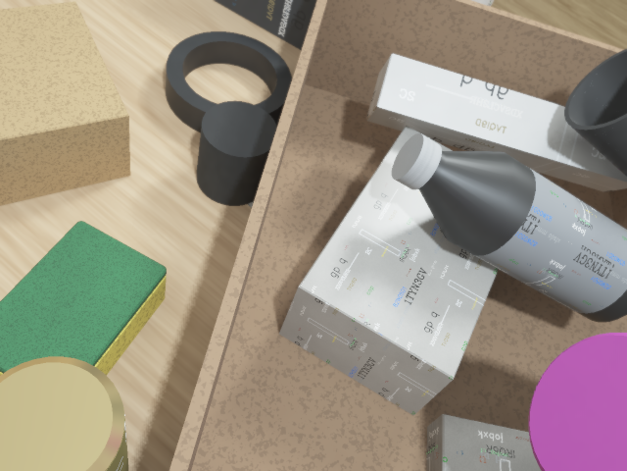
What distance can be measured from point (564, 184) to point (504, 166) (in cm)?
22.4

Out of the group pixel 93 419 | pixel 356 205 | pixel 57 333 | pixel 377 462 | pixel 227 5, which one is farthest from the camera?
pixel 227 5

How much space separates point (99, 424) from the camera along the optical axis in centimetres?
21.8

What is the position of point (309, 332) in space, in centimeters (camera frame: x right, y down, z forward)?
(-0.3, 5.9, 37.8)

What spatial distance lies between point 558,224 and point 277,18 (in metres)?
0.328

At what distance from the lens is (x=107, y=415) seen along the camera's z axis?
221mm

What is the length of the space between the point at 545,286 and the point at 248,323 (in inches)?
7.35

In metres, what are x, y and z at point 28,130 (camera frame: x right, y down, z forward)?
(-0.172, -0.063, 0.372)

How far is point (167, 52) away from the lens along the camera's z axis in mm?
528

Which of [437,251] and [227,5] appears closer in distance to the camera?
[437,251]

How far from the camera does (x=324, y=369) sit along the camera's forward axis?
392 mm

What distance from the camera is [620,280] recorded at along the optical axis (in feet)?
1.212

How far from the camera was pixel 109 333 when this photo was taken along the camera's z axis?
13.30 inches

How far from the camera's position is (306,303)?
35.7 cm

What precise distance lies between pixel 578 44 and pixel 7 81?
40.2 cm

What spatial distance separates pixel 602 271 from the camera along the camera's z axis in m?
0.365

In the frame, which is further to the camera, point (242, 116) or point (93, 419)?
point (242, 116)

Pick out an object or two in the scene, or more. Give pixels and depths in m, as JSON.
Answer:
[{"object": "bottle", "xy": [521, 225], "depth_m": 0.346}]
